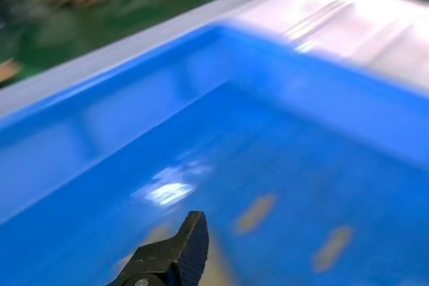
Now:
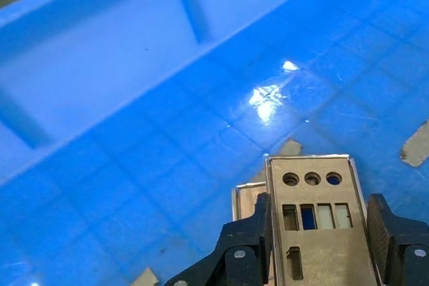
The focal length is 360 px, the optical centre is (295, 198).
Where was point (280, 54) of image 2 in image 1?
[153, 157]
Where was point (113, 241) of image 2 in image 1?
out of view
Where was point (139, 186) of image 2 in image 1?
[25, 269]
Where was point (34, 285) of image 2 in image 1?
out of view
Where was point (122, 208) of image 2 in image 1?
out of view
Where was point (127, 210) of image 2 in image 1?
out of view
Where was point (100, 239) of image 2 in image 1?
out of view
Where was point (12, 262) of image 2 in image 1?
out of view
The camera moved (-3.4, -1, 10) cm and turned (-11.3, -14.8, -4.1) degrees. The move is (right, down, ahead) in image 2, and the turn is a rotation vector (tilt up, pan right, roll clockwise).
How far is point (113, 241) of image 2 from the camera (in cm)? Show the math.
Same point in image 1: out of view, so can't triangulate
Depth by eye ≈ 23.5 cm
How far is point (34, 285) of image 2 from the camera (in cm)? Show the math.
Same point in image 1: out of view, so can't triangulate
Depth by eye ≈ 22.5 cm
